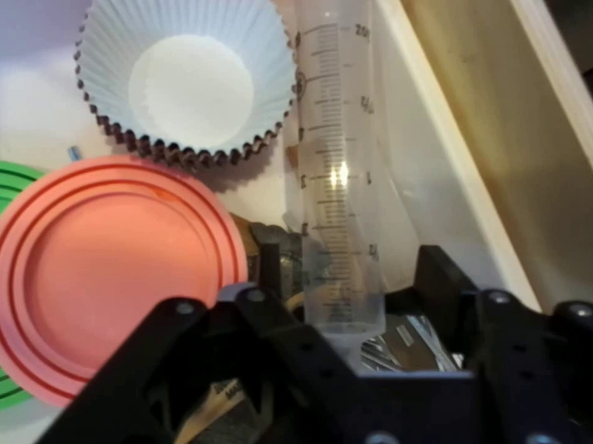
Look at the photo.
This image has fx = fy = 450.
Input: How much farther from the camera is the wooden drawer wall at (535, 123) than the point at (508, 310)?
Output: Around 2.9 cm.
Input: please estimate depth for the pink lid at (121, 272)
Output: Around 16.3 cm.
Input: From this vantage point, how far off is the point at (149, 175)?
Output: Around 16.6 cm.
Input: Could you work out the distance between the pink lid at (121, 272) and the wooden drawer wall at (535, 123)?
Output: Around 15.0 cm.
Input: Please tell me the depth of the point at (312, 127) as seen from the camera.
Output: Around 16.2 cm.
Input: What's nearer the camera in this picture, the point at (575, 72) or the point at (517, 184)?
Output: The point at (575, 72).
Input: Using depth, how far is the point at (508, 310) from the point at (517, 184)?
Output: Around 6.2 cm.
